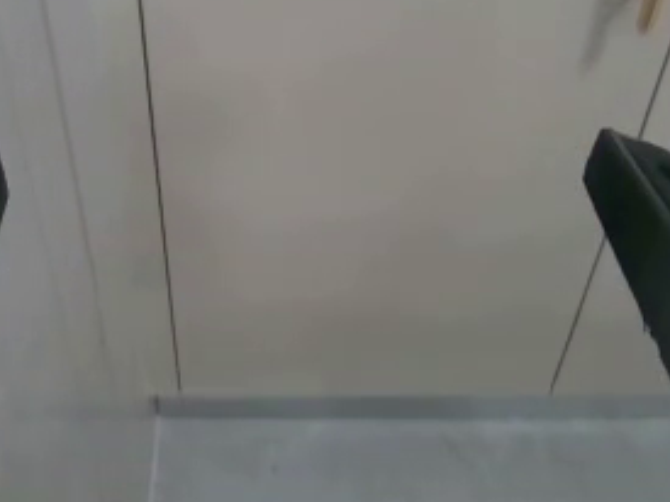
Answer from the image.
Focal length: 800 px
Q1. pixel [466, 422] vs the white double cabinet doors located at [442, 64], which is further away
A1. Pixel [466, 422].

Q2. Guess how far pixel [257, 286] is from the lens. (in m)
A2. 0.728 m.

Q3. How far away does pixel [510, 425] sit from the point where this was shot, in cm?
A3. 97.2 cm.

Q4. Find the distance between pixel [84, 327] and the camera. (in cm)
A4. 52.3 cm.

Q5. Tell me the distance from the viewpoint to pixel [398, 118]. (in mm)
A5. 625 mm.

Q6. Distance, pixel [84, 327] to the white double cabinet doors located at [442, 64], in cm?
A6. 32.2 cm.

